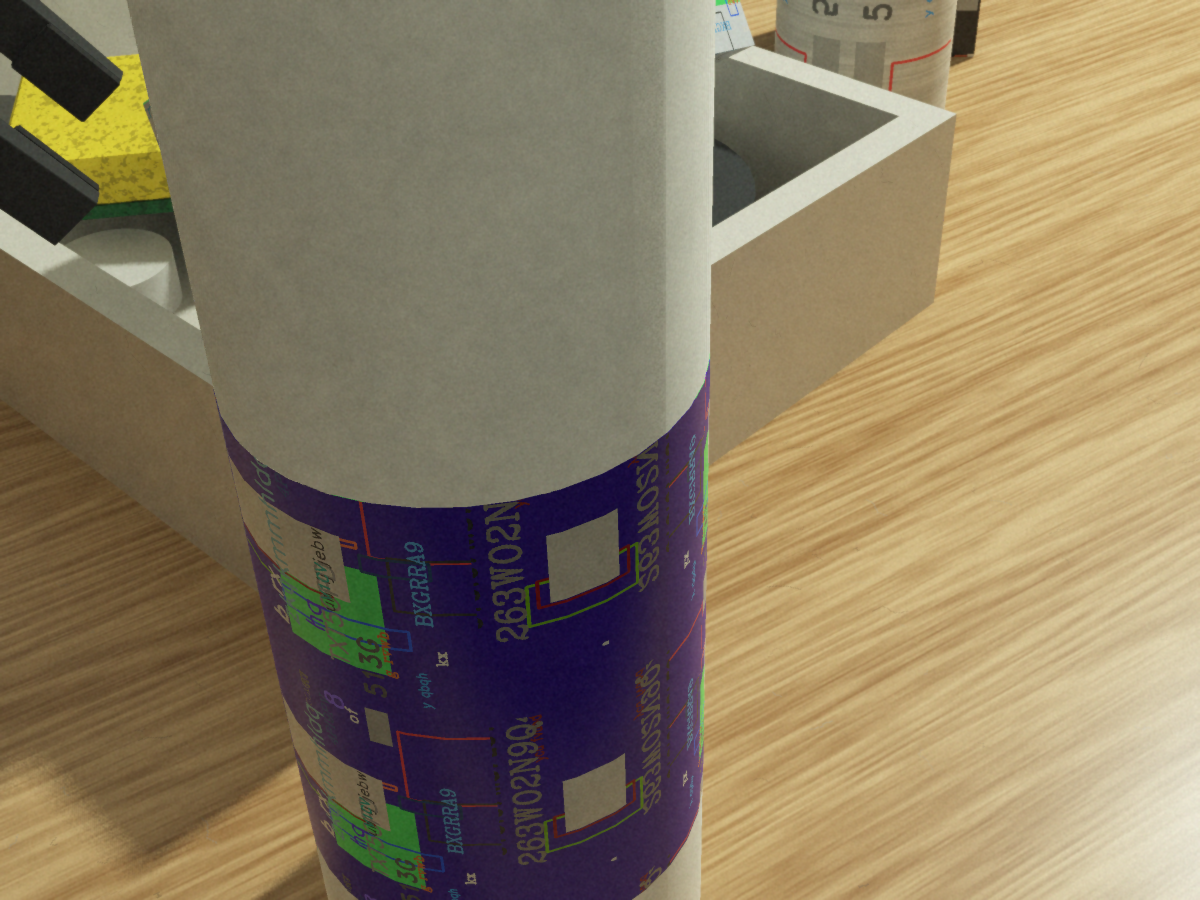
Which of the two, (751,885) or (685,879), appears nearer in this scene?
(685,879)

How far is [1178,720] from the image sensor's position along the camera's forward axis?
0.41 meters

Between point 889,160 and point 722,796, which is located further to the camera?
point 889,160

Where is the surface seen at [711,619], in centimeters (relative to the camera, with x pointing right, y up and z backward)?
(3.2, -4.8, -44.3)

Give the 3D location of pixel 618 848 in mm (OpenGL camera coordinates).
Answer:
(4, -79, -308)

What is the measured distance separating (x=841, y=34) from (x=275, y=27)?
46.0 cm

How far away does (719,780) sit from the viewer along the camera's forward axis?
0.40 metres

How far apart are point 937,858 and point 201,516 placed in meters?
0.23

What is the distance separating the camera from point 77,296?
448 millimetres

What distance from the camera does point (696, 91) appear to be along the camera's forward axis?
0.752 ft

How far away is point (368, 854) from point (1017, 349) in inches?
12.80

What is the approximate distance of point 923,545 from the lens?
46.5 centimetres

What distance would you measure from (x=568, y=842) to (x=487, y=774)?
0.03 meters

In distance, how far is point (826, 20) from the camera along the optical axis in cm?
62.2

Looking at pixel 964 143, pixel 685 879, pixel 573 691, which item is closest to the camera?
pixel 573 691

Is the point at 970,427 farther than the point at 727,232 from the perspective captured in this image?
Yes

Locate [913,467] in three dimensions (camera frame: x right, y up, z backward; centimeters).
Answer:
(10.0, -0.6, -49.4)

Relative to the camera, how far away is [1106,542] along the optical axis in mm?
464

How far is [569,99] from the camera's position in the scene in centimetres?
20.8

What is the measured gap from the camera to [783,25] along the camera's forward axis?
25.33 inches

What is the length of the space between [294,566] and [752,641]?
198 mm

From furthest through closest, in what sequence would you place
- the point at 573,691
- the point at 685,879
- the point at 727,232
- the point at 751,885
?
the point at 727,232, the point at 751,885, the point at 685,879, the point at 573,691

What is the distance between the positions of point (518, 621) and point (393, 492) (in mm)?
34
